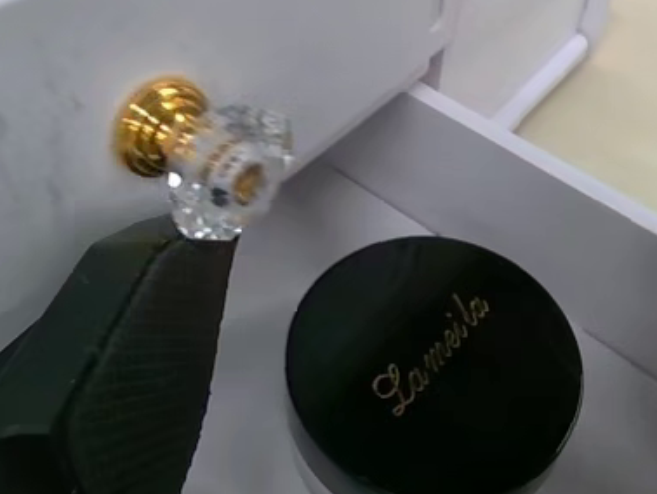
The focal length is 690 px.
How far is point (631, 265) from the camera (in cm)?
13.5
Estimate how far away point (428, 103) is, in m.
0.150
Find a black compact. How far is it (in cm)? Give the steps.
Position in the image: (433, 385)
Opposite edges: (304, 298), (550, 465)
Apparent span = sqrt((550 - 304)**2 + (465 - 298)**2) = 297 px
Real span ~ 4.6 cm
Depth = focal length * real span / apparent span = 690 * 4.6 / 297 = 10.7 cm
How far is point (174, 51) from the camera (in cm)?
8.2
